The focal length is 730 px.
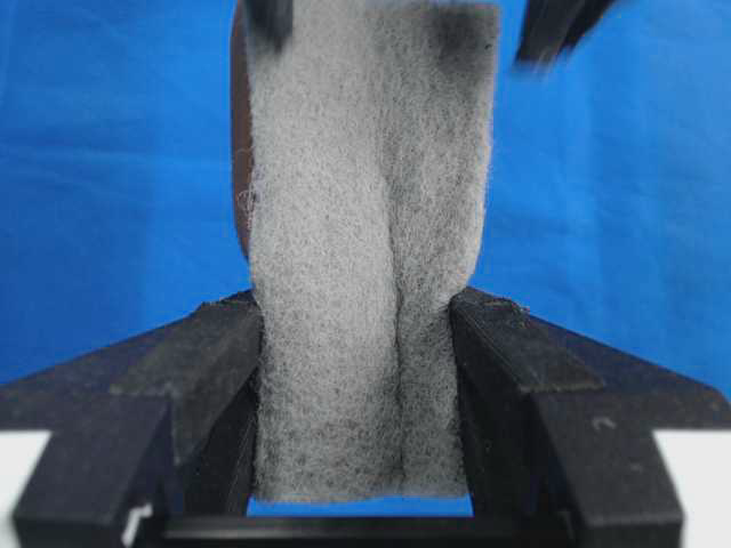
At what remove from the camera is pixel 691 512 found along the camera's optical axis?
0.274 ft

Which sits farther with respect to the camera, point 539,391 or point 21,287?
point 21,287

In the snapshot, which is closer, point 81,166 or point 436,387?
point 436,387

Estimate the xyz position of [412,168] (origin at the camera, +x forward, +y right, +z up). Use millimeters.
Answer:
(144, 12, 20)

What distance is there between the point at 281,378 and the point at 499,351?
0.046 m

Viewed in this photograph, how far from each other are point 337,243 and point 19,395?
0.215 feet

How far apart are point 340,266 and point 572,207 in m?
0.206

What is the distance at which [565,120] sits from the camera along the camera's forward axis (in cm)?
33.1

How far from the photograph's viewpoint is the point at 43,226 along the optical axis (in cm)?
31.6

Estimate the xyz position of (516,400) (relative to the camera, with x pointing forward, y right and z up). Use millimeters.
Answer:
(100, 23, -18)

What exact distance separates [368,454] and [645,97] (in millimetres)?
257

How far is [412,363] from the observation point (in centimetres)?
14.8

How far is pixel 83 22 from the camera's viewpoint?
340mm

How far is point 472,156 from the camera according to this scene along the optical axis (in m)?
0.142

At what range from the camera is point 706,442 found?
0.087 metres

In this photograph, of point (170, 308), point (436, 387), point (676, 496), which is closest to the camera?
point (676, 496)

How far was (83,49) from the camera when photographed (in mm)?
337

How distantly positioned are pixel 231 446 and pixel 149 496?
0.162ft

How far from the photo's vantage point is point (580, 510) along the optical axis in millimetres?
77

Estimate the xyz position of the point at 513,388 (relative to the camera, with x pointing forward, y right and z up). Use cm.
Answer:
(10.2, 2.3, -1.7)

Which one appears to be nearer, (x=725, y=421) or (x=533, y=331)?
(x=725, y=421)

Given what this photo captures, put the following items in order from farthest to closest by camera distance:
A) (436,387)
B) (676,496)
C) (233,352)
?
(436,387) > (233,352) > (676,496)
